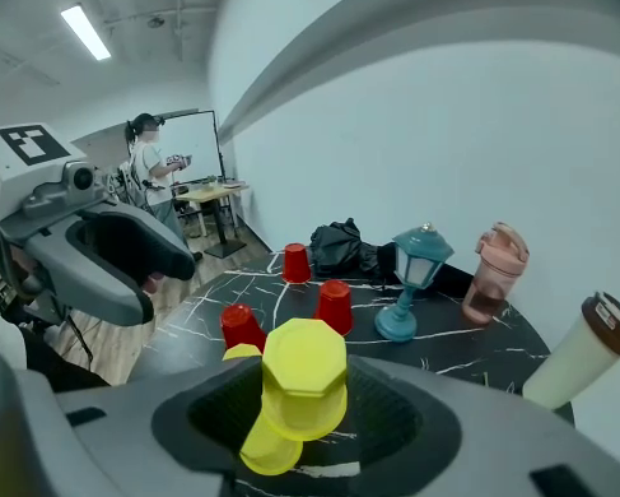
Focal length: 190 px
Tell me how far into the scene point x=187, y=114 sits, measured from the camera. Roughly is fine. 1980 mm
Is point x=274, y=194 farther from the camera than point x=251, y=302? yes
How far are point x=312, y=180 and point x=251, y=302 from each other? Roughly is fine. 813 mm
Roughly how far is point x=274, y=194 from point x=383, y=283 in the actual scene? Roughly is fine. 1333 mm
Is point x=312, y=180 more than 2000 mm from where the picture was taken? no
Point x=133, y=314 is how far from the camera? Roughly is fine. 80 mm
